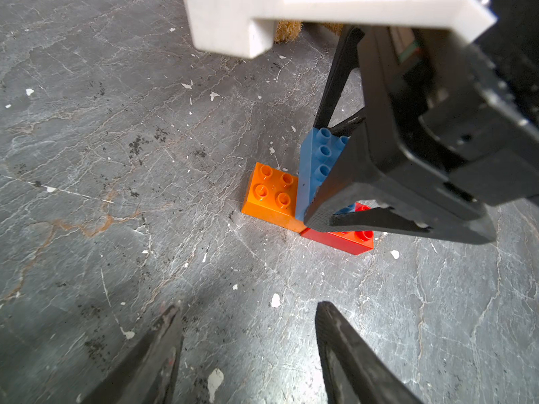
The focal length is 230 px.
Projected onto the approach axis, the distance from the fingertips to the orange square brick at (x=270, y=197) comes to 7.5 cm.
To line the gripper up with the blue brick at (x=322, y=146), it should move 4.9 cm right and 4.4 cm up.
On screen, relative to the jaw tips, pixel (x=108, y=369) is lower.
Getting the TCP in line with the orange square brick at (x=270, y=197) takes 1.3 cm right and 1.5 cm up.
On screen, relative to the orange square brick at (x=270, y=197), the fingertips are lower.
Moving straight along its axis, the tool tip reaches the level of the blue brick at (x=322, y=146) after 9.1 cm.
